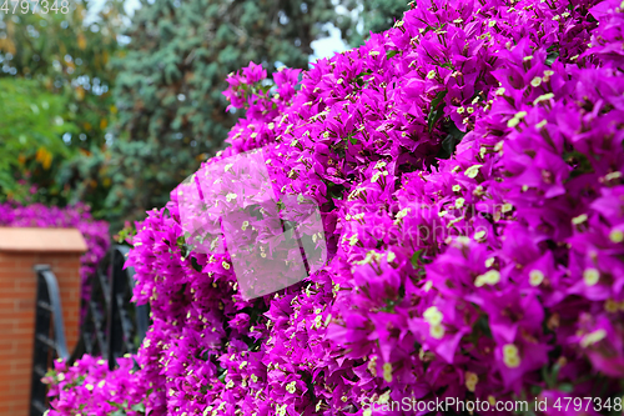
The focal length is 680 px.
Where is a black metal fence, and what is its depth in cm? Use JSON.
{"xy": [97, 322], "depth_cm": 286.5}
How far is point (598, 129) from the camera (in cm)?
123.9
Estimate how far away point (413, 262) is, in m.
1.33
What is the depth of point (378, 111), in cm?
160.9
